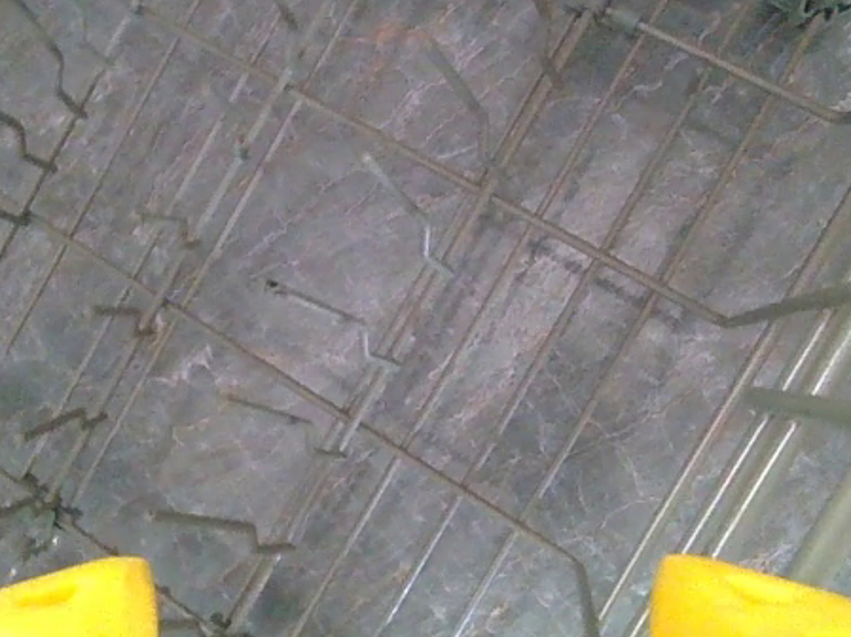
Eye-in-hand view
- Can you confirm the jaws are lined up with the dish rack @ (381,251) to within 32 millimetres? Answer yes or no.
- No.
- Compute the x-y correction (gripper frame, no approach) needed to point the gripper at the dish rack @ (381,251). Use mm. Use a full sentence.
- Aligning the claw with the dish rack @ (381,251) in the gripper's frame takes 9 millimetres to the left and 53 millimetres down.
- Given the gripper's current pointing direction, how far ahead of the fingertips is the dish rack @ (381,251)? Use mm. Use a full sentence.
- Along the gripper's pointing direction, the dish rack @ (381,251) lies ahead of the fingertips by 255 millimetres.
